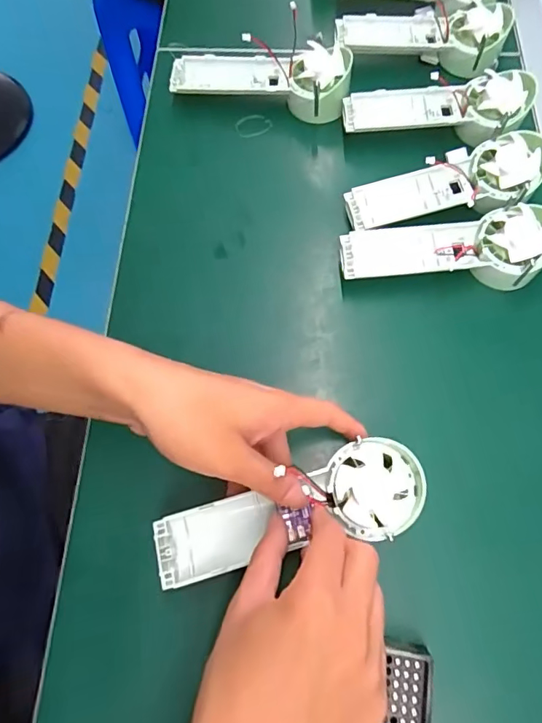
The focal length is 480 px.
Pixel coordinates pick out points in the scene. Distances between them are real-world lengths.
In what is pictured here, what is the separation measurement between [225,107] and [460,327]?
0.32 m

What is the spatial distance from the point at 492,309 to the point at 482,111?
7.64 inches

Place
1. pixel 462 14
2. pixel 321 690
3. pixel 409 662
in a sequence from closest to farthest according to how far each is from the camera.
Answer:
pixel 321 690 < pixel 409 662 < pixel 462 14

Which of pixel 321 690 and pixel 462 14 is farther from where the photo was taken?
pixel 462 14

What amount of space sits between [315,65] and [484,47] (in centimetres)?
17.2

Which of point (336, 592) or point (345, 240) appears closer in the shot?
point (336, 592)

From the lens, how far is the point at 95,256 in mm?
1762

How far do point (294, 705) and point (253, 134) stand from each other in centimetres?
45.7

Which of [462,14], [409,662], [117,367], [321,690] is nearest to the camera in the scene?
[321,690]

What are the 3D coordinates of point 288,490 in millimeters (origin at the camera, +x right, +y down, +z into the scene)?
(15, 77, 311)

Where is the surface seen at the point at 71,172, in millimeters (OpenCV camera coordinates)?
(-564, -572, 1418)

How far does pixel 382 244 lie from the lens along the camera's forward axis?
38.2cm

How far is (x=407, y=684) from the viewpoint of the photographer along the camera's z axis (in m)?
0.31

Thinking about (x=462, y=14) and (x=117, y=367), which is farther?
(x=462, y=14)

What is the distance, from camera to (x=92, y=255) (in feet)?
5.76

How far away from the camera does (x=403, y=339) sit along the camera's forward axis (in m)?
0.39

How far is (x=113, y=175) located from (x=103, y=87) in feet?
0.88

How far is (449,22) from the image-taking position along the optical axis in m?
0.45

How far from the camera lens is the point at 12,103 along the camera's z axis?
4.790ft

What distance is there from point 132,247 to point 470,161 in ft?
1.02

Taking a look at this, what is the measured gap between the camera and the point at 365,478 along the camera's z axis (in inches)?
12.32

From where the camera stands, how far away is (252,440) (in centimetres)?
30.2

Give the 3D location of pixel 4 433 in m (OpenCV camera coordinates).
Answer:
(-0.242, 0.060, 0.487)
